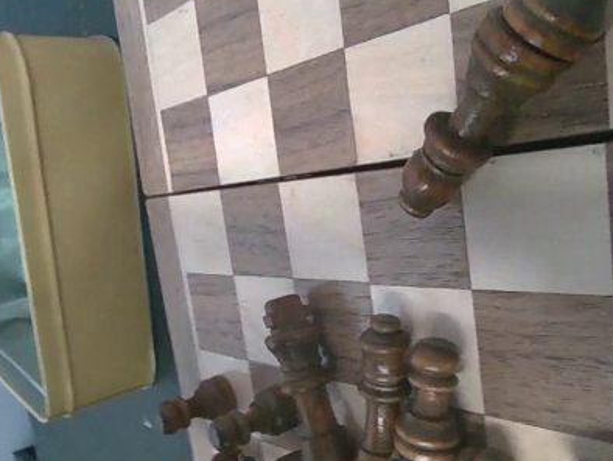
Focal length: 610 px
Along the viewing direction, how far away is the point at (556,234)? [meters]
0.118 m.

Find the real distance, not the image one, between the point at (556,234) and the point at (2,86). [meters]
0.223 m.

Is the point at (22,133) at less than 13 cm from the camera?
No.

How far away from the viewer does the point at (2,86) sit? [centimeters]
24.9 cm.

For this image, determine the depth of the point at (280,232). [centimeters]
18.1 cm.

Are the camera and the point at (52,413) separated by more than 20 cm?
Yes.

